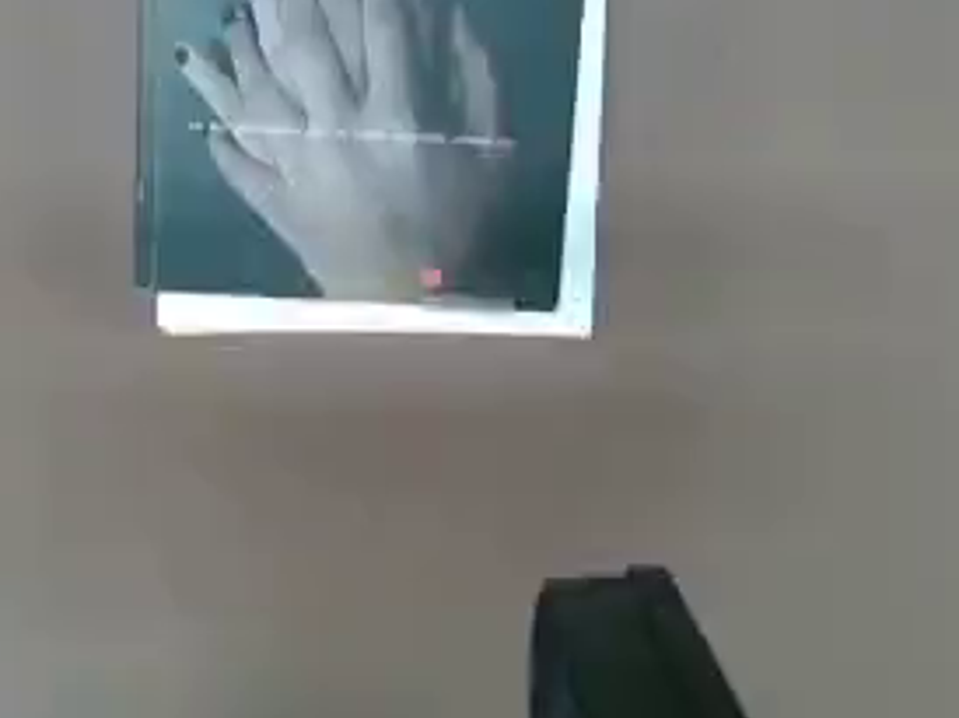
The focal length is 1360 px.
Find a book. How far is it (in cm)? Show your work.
Location: (372, 33)
Endpoints: (142, 15), (604, 19)
Apparent size = sqrt((604 - 142)^2 + (19 - 15)^2) = 462 px
Physical size ≈ 17.2 cm
Depth = focal length * physical size / apparent size = 1360 * 17.2 / 462 = 50.6 cm
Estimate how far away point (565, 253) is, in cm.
51.8
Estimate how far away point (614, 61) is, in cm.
55.8
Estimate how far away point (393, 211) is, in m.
0.510
